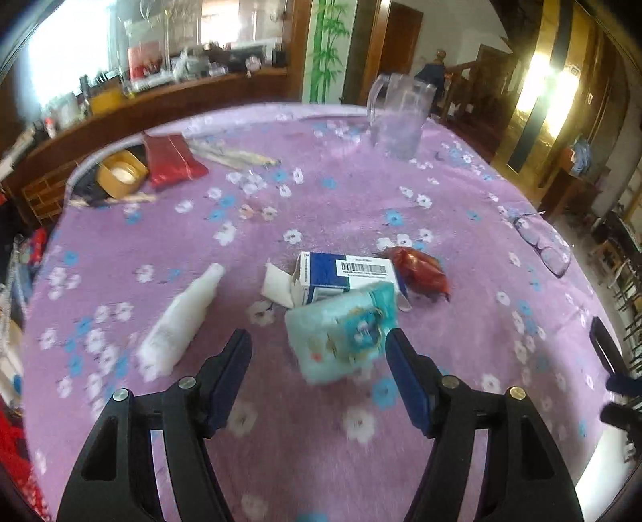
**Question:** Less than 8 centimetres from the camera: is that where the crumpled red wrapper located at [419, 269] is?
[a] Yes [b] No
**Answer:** [b]

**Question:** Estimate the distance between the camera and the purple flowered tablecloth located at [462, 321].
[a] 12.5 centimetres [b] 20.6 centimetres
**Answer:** [b]

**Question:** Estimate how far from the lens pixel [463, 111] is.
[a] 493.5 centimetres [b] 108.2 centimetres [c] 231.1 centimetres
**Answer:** [c]

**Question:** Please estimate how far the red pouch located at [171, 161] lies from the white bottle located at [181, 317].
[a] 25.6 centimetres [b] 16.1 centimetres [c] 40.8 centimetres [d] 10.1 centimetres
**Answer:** [a]

